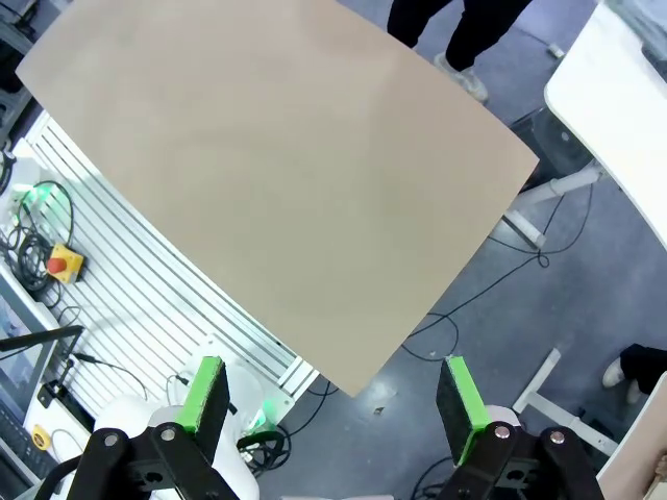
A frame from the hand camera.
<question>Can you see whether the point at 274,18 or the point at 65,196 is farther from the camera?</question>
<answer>the point at 65,196</answer>
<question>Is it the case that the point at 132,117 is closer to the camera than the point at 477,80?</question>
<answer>yes</answer>
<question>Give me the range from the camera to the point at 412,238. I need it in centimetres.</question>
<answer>66.6 cm</answer>
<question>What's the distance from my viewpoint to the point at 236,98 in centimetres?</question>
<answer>66.7 cm</answer>
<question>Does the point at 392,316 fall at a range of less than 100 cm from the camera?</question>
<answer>yes</answer>
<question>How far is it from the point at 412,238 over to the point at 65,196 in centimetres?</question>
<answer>85.4 cm</answer>
